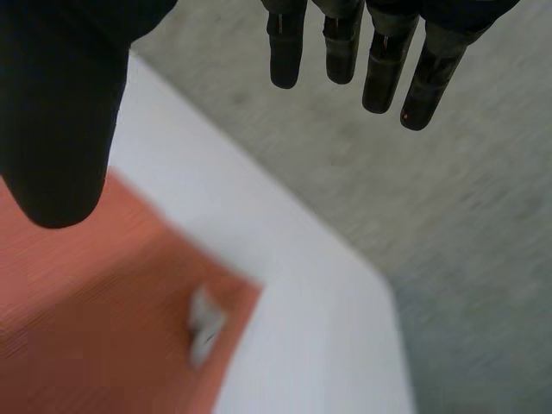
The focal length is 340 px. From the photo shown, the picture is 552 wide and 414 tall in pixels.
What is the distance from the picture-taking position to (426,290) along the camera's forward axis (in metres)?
0.648

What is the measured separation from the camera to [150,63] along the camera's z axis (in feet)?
2.073

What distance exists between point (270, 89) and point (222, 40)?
0.386 ft

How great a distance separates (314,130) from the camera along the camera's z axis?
60.6 centimetres

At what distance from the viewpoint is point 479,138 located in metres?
0.552

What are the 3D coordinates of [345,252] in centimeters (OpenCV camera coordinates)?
(13.4, 8.9, 62.8)

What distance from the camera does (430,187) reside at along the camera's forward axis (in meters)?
0.592

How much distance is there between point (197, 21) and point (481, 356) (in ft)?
2.722

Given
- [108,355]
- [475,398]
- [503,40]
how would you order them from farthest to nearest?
[475,398] > [503,40] > [108,355]

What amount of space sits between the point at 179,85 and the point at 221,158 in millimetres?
182

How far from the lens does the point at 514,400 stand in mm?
676

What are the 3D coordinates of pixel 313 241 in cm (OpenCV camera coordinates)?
(6.8, 6.3, 57.1)

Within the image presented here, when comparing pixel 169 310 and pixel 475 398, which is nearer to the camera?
pixel 169 310

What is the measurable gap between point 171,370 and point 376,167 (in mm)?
477

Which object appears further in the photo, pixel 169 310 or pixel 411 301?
pixel 411 301

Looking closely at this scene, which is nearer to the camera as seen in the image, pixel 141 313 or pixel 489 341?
pixel 141 313

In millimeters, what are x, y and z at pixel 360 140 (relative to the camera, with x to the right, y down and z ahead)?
(154, -112, 594)

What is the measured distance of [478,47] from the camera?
515 mm

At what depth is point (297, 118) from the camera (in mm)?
606

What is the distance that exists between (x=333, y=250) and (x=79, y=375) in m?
0.449

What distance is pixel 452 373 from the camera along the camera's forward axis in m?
0.689

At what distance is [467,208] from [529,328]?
265 mm

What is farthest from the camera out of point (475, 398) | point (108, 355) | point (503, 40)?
point (475, 398)
